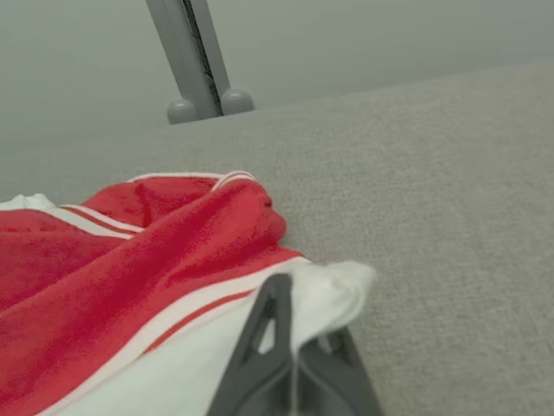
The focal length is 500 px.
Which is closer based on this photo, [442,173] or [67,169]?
[442,173]

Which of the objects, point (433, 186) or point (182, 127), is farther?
point (182, 127)

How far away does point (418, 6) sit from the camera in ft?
1.869

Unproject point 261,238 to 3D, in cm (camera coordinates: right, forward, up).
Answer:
(-0.6, 20.4, -1.2)

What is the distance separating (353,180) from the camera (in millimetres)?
260

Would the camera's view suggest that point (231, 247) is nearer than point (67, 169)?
Yes

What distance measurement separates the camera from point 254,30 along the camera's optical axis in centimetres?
59.3

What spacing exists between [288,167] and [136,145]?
0.395ft

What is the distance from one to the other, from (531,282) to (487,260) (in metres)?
0.019

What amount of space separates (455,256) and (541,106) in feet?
0.454

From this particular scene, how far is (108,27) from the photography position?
59.4cm

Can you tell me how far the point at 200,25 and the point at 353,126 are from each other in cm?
35.3

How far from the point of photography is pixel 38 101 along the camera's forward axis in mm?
652

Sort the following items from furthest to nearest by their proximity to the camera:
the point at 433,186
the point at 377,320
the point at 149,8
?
the point at 149,8
the point at 433,186
the point at 377,320

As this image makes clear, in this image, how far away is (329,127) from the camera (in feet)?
1.021

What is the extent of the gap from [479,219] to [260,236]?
0.100 m

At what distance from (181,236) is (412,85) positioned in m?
0.216

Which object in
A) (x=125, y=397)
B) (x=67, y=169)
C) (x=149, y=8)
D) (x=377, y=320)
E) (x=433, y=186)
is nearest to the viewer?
(x=125, y=397)

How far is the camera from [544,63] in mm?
328

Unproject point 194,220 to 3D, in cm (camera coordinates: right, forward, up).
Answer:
(-3.2, 19.7, -0.5)

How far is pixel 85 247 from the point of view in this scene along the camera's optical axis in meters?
0.184

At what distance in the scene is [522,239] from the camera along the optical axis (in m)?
0.206

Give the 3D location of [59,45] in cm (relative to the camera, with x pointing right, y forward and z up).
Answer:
(-25.3, 60.7, 18.9)
